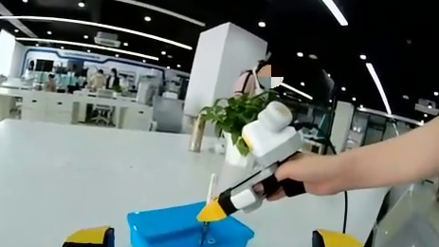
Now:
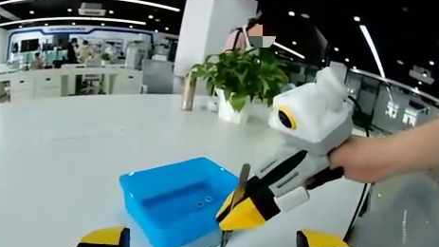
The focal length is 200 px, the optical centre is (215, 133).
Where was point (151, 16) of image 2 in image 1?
[163, 52]
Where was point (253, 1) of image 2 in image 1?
[263, 42]
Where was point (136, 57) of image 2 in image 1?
[147, 92]
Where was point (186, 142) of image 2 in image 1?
[192, 183]
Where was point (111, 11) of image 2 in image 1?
[125, 44]
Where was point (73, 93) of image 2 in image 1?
[83, 121]
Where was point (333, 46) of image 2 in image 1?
[340, 85]
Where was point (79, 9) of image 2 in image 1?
[95, 38]
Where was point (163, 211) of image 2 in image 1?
out of view
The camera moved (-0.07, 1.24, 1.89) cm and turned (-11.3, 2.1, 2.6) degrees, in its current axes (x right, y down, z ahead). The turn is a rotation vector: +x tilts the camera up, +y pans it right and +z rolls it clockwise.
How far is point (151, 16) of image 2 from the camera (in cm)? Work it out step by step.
Match in image 1: (163, 52)
Lens distortion: too large to triangulate
Depth ~ 444.7 cm
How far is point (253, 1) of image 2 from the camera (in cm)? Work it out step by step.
Match in image 1: (263, 42)
Lens distortion: too large to triangulate
Depth ~ 288.4 cm
